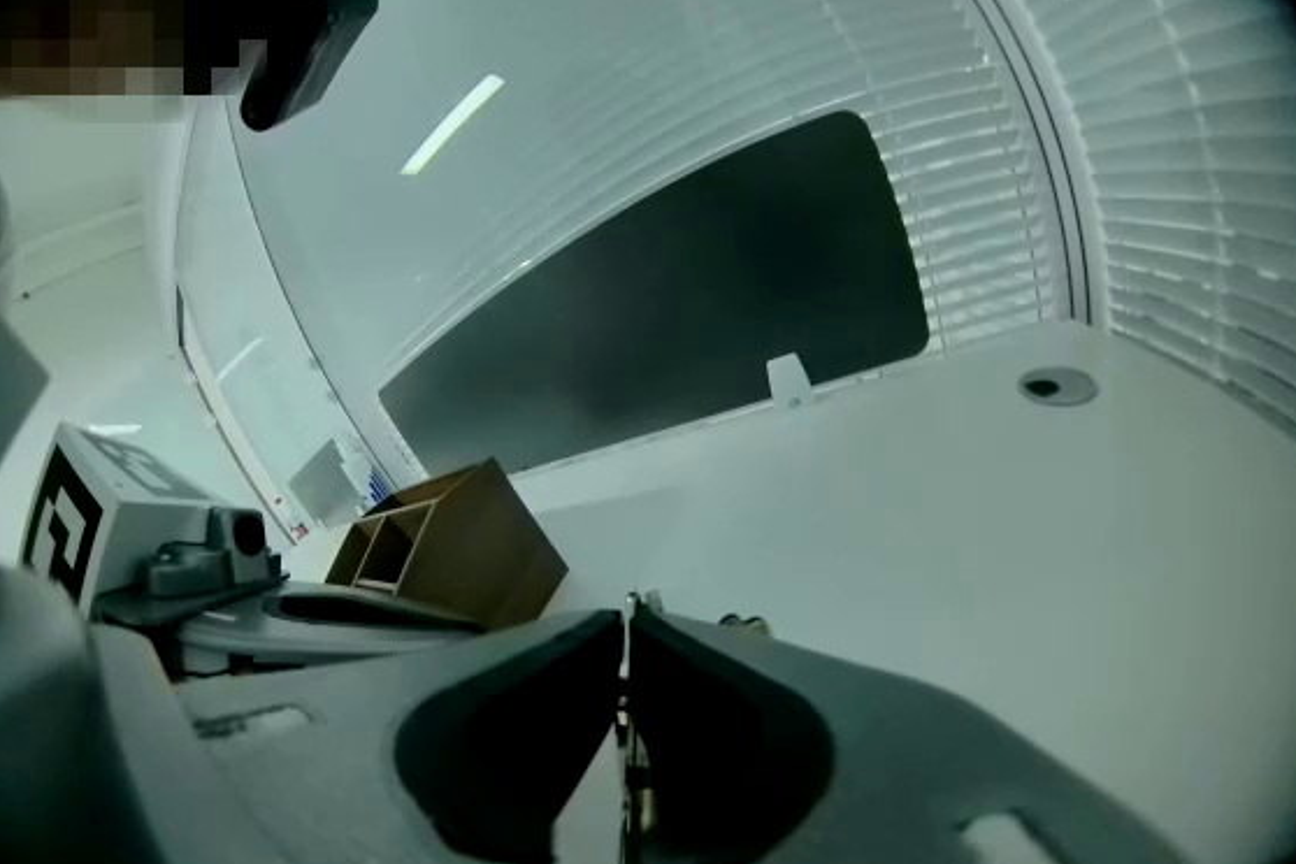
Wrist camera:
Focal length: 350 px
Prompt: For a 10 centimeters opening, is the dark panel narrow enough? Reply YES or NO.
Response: NO

